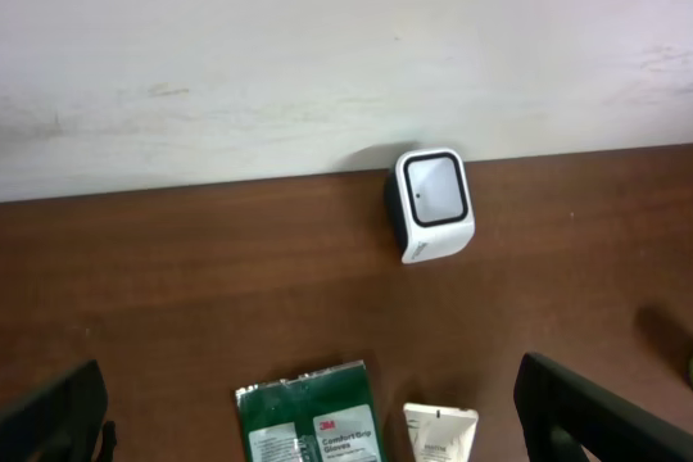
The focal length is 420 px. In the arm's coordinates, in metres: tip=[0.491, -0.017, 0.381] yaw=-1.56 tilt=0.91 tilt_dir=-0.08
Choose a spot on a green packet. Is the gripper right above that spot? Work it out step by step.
Green packet: pixel (307, 415)
Going straight down, the gripper lands at: (268, 419)
Gap right in the picture ≈ 0.041 m
Gap up in the picture ≈ 0.005 m
Picture right, in the arm's axes = (cos(yaw), sin(yaw)) = (cos(-1.56), sin(-1.56)) = (0.011, -1.000)
Picture up, in the arm's axes = (-sin(yaw), cos(yaw)) = (1.000, 0.011)
Move = gap right · picture right + gap up · picture up = 0.041 · (0.011, -1.000) + 0.005 · (1.000, 0.011) = (0.005, -0.041) m
Target = tip + move = (0.491, -0.017) + (0.005, -0.041) = (0.496, -0.058) m
Length of the move = √(0.005² + (-0.041)²) = 0.041 m
Lined up (within 0.02 m)? 0.041 ≥ 0.02, so no
